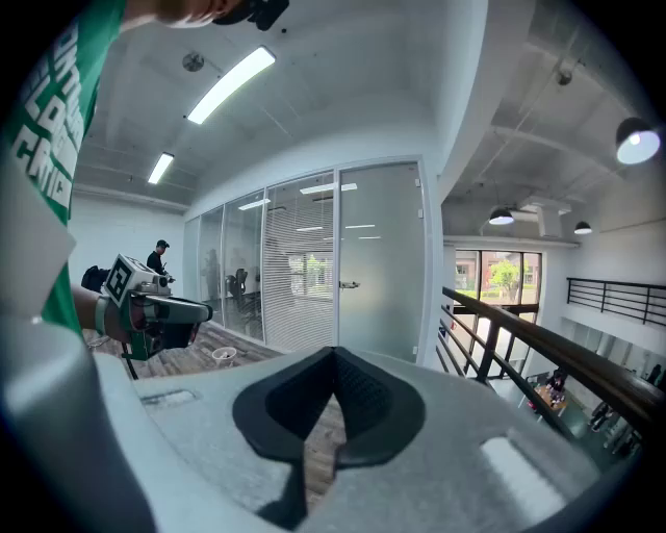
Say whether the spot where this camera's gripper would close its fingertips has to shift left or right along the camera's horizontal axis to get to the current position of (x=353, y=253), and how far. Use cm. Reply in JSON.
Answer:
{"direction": "right", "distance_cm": 18.0}

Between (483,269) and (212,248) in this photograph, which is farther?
(483,269)

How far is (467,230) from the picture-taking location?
3526 mm

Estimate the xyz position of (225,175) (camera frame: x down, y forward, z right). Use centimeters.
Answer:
(-172.2, 236.0, -209.5)

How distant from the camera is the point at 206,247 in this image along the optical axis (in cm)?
253.9

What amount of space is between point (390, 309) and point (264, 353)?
5.601 ft

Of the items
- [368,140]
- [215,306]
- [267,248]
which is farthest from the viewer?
[215,306]

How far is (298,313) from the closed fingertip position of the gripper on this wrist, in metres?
1.85

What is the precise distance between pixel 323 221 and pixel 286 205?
57.3 centimetres

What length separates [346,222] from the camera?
1631 mm

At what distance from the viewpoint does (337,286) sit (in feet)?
5.41

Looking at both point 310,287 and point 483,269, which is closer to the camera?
point 310,287

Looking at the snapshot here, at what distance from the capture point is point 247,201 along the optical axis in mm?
2116

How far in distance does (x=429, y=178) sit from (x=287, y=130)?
1.98 metres

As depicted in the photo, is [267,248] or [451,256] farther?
[451,256]

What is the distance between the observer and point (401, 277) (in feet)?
4.76

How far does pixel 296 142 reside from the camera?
180.2cm

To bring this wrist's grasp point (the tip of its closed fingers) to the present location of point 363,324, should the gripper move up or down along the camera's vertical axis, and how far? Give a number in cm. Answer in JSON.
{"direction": "down", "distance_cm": 54.9}

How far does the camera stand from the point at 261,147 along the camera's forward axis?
6.650 feet

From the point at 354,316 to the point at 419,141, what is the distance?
6.611 feet

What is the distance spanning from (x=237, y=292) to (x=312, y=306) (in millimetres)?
1332

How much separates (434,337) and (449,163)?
158.0 cm

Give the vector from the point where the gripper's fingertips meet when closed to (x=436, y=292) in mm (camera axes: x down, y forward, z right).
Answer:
(176, 1172, 911)

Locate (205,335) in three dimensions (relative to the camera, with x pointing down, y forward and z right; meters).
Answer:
(1.137, 2.029, -2.156)

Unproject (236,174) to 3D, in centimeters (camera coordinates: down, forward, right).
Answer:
(-159.4, 222.2, -172.0)

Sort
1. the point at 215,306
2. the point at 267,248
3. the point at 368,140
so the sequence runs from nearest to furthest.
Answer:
the point at 368,140 → the point at 267,248 → the point at 215,306

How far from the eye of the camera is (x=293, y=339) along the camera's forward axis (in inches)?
73.05
